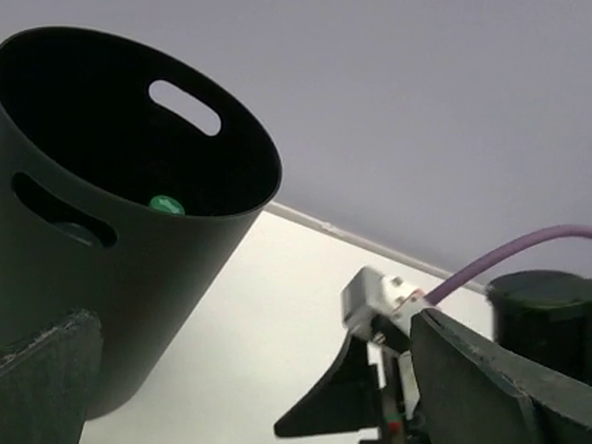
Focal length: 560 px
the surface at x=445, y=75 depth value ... 75.4 cm
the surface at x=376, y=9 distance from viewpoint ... 69.4 cm
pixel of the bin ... x=59, y=295
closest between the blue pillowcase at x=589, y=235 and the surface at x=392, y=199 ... blue pillowcase not visible
